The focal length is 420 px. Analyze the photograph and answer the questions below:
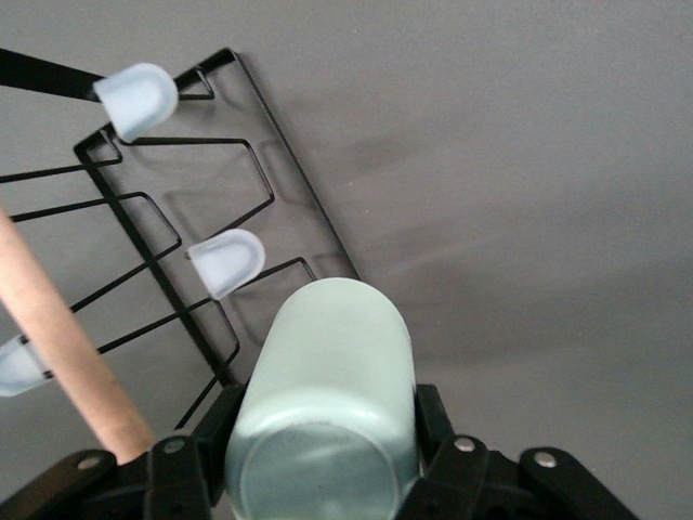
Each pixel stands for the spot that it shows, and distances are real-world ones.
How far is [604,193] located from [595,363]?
12.7 centimetres

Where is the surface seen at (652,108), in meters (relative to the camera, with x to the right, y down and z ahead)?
(0.197, -0.099, 0.269)

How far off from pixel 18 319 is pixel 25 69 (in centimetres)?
10.3

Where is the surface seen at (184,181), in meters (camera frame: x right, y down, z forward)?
(-0.115, -0.056, 0.292)

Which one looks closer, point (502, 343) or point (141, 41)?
point (141, 41)

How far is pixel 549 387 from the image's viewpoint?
0.318m

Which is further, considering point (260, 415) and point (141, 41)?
point (141, 41)

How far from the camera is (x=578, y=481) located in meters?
0.096

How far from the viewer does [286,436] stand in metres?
0.117

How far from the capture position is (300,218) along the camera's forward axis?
0.295 m

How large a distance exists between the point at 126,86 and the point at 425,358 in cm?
25.8

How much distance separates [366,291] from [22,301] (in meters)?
0.124

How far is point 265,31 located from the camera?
0.268 metres

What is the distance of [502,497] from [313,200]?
224 millimetres

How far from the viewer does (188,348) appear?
320 mm

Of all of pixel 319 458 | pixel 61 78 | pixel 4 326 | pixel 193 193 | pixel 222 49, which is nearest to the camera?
pixel 319 458

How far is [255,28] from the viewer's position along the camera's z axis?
0.267 meters

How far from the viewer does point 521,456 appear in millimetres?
109

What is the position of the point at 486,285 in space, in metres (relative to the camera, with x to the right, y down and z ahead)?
(0.099, 0.017, 0.301)

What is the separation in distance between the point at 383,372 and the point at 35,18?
320mm

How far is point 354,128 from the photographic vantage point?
279 millimetres

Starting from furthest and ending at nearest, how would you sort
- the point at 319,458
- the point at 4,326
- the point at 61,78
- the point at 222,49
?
1. the point at 4,326
2. the point at 222,49
3. the point at 61,78
4. the point at 319,458

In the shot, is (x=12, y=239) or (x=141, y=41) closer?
(x=12, y=239)
